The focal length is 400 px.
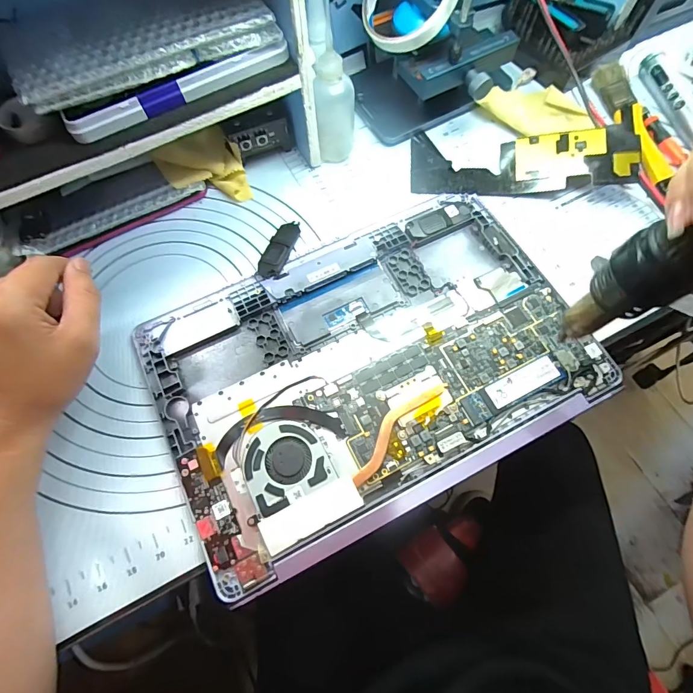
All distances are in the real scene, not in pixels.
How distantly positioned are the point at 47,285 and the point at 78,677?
1.469 ft

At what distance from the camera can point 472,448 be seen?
29.1 cm

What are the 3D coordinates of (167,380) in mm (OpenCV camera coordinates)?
(-140, 27, 312)

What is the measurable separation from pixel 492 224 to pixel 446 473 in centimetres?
22.2

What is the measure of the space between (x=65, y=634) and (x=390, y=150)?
1.513ft

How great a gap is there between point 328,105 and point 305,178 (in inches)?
2.64

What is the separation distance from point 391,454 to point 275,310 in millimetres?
148

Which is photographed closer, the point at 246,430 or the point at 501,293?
the point at 246,430

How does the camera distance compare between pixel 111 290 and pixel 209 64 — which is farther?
pixel 111 290

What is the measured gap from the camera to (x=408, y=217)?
366 millimetres

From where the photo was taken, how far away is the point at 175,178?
1.185ft

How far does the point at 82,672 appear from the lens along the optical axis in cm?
43.9

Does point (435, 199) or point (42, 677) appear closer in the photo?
point (42, 677)

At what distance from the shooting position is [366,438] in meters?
0.29

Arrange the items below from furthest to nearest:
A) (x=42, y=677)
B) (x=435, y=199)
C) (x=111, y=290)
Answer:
(x=435, y=199) → (x=111, y=290) → (x=42, y=677)

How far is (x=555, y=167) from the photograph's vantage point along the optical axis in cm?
36.6

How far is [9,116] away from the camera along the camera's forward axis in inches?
10.97

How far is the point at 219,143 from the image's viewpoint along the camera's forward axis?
1.210 ft

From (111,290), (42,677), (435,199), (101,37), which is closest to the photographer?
(42,677)

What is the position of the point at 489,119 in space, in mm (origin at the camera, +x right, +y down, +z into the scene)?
(144, -229, 402)

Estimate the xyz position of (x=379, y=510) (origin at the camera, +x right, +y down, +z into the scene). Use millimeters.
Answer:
(23, 112, 274)

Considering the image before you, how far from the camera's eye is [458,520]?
58.7cm

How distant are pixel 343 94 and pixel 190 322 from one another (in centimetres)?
23.4
